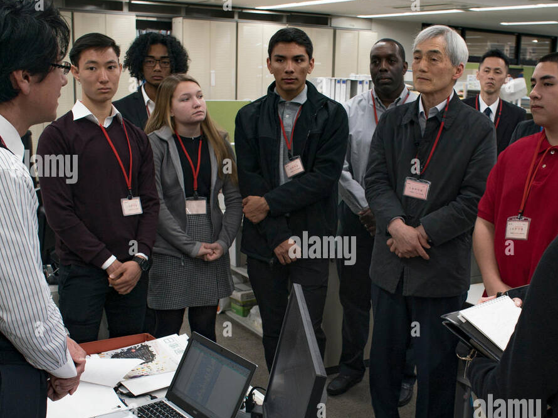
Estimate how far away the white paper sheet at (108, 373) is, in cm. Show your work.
Opposite edges: (86, 359), (141, 363)
True size ≈ 16.5 cm
Size in the image = √((141 − 86)² + (363 − 359)²) = 55 px
Focal length ≈ 600 px
Distance = focal length × true size ÷ size in the image = 600 × 16.5 ÷ 55 = 180.0 cm
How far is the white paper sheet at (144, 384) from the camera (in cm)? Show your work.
Opposite edges: (121, 389), (172, 379)
True size ≈ 15.1 cm
Size in the image = √((172 − 121)² + (389 − 379)²) = 52 px
Distance = focal length × true size ÷ size in the image = 600 × 15.1 ÷ 52 = 174.2 cm
